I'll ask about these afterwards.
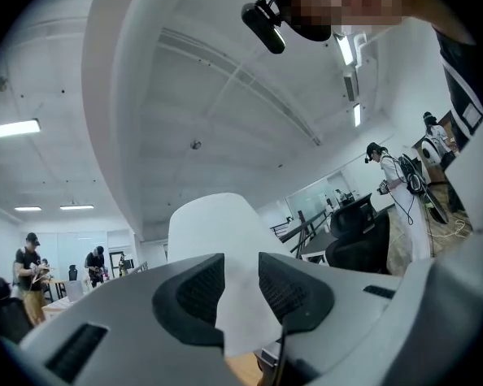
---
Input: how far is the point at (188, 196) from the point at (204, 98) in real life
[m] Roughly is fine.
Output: Approximately 4.6 m.
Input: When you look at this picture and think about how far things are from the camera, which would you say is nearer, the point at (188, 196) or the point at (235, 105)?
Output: The point at (235, 105).
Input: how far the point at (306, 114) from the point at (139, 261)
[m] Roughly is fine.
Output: Approximately 8.2 m.
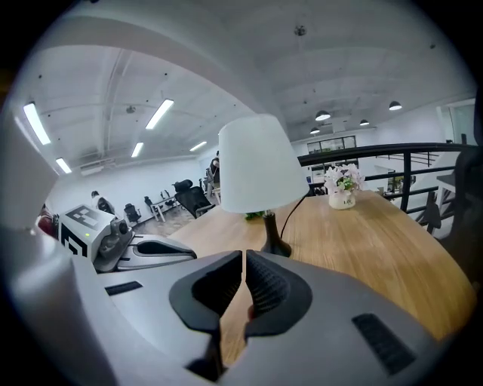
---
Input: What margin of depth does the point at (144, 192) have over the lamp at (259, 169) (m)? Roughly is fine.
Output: Approximately 4.7 m.
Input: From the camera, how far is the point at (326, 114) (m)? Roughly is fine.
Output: Approximately 2.9 m.
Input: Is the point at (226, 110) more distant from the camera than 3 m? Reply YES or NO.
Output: YES.
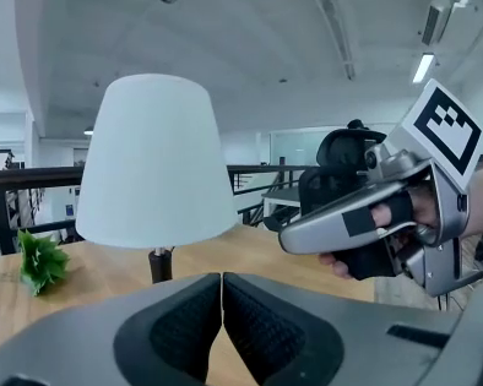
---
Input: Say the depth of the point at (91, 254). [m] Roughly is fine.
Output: Approximately 0.5 m.
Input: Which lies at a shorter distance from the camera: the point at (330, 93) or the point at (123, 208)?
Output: The point at (123, 208).
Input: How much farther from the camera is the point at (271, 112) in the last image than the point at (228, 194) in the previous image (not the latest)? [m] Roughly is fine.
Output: 5.9 m.
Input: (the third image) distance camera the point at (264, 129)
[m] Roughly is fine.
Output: Approximately 6.4 m.
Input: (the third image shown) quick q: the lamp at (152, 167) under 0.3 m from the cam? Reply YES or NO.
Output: YES.
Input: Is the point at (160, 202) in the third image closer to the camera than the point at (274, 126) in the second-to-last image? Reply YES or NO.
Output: YES.
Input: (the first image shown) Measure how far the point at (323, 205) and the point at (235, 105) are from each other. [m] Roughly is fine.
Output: Approximately 5.9 m.
